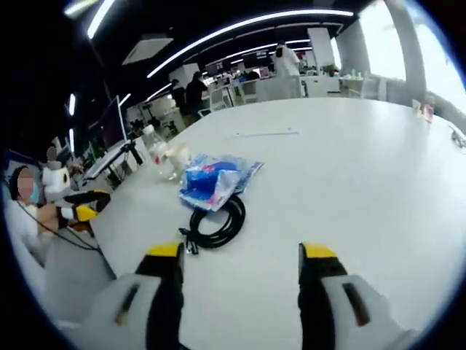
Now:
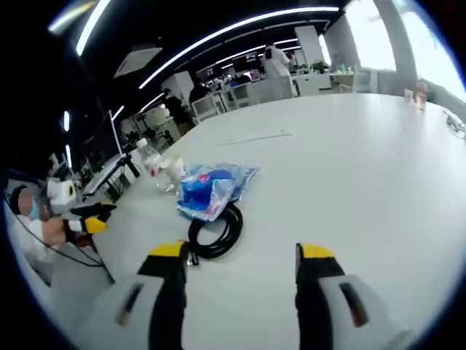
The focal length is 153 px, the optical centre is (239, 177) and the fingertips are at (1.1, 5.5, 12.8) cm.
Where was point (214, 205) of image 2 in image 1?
[218, 195]
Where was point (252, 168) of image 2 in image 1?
[258, 161]
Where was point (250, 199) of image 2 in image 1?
[253, 192]
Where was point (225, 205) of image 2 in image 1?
[229, 196]
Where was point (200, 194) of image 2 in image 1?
[204, 184]
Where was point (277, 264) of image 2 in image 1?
[278, 258]
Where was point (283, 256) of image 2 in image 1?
[284, 249]
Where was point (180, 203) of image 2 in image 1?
[183, 191]
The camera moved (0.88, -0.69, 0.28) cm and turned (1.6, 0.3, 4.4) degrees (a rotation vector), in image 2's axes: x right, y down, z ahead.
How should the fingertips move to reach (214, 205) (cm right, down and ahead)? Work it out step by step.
Same point in image 1: (218, 195)
Lens distortion: small
With the camera's turn undone = (218, 195) rotated by (-1.6, -0.3, -4.4) degrees = (219, 201)
Parallax in x = 219 − 214 = 5 px, too small to triangulate
Depth by eye ≈ 26.4 cm
Right of the camera ≈ -4.5 cm
Down from the camera ≈ 4.9 cm
Offset = (right, down, depth) − fingertips = (-4.5, 4.9, 26.4) − (1.1, 5.5, 12.8) = (-5.6, -0.6, 13.6) cm
Between the fingers? no
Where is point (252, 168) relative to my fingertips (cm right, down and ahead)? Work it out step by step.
Same point in image 1: (258, 161)
Lens distortion: small
With the camera's turn undone = (258, 161) rotated by (-1.6, -0.3, -4.4) degrees = (256, 164)
Parallax in x = 256 − 252 = 4 px, too small to triangulate
Depth by eye ≈ 34.8 cm
Right of the camera = (x − centre x) × depth / focal length = (252 − 239) × 34.8 / 153 = 3.0 cm
Down from the camera = (y − centre y) × depth / focal length = (168 − 177) × 34.8 / 153 = -2.0 cm
Offset = (right, down, depth) − fingertips = (3.0, -2.0, 34.8) − (1.1, 5.5, 12.8) = (1.9, -7.5, 22.0) cm
Between the fingers? no
